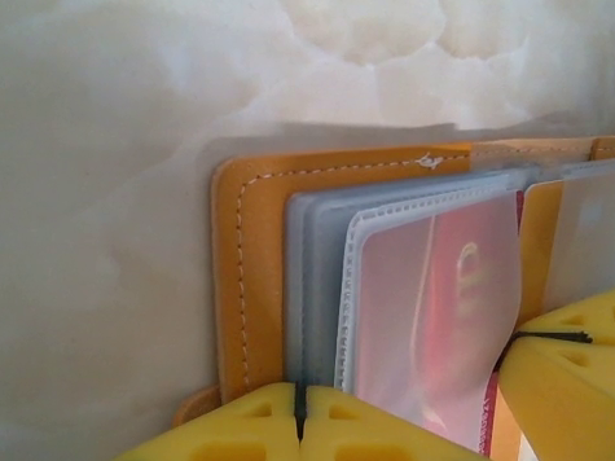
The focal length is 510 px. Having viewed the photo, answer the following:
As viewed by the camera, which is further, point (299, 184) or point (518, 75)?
point (518, 75)

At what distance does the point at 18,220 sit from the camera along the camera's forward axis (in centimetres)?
6.7

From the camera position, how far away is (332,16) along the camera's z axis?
0.086m

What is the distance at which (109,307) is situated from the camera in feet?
0.252

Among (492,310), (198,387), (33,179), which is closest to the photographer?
(33,179)

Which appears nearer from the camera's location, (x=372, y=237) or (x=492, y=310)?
(x=372, y=237)

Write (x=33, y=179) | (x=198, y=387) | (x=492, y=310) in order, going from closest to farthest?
(x=33, y=179) < (x=198, y=387) < (x=492, y=310)

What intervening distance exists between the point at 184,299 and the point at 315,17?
0.052m

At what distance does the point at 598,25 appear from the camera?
5.21 inches

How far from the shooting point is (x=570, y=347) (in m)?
0.113

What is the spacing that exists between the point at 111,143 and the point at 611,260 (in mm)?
136

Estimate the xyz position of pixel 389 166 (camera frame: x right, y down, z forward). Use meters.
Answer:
(0.015, -0.012, 0.095)

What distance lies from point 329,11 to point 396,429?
6.7 centimetres

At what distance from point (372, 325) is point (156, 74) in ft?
0.177

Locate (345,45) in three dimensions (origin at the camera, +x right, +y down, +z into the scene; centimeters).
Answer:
(0.7, -3.2, 8.9)

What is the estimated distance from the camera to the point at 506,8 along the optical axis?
0.111 metres

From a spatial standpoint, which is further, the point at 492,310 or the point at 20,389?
the point at 492,310

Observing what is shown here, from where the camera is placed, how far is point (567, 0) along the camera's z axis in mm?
123

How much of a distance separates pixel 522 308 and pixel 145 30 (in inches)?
4.08

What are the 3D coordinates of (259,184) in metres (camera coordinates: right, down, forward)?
(-0.008, -0.007, 0.082)

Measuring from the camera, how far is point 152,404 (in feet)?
0.280

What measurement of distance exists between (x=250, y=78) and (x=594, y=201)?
9.7cm

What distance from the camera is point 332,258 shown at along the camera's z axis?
0.083 meters
